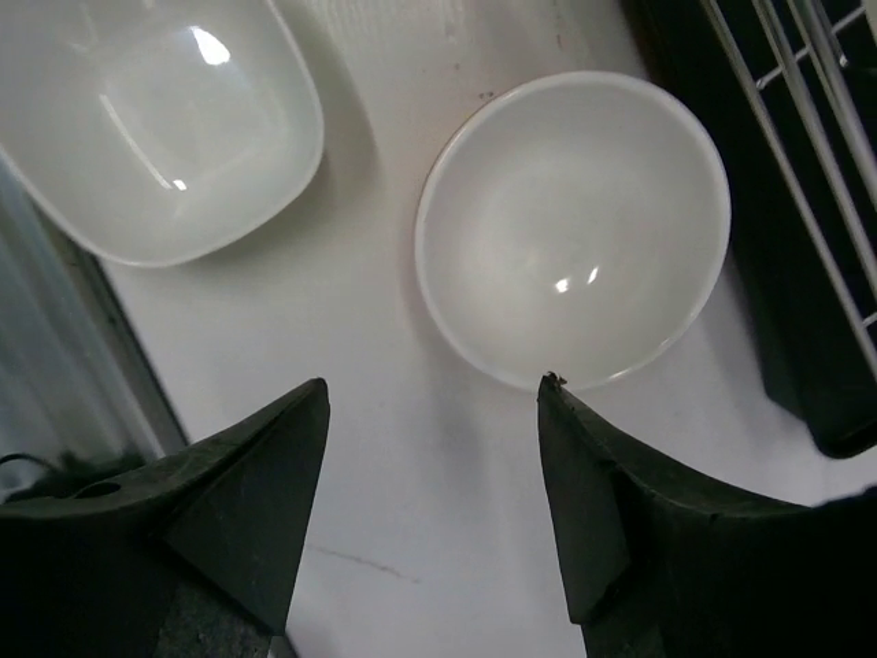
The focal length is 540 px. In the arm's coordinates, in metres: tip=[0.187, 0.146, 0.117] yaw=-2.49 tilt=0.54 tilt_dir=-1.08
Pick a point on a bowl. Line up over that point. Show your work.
Bowl: at (573, 215)
Going straight down, the gripper lands at: (418, 287)
Gap right in the picture ~ 0.073 m
Gap up in the picture ~ 0.033 m
Picture right, in the arm's axes = (cos(yaw), sin(yaw)) = (cos(-2.49), sin(-2.49)) = (-0.795, -0.606)
Picture up, in the arm's axes = (-sin(yaw), cos(yaw)) = (0.606, -0.795)
Move = gap right * picture right + gap up * picture up = 0.073 * (-0.795, -0.606) + 0.033 * (0.606, -0.795) = (-0.038, -0.070) m
New position = tip + move = (0.187, 0.146) + (-0.038, -0.070) = (0.149, 0.076) m
Length of the move = sqrt((-0.038)**2 + (-0.070)**2) = 0.080 m
Already lined up (within 0.02 m)? 0.080 >= 0.02, so no
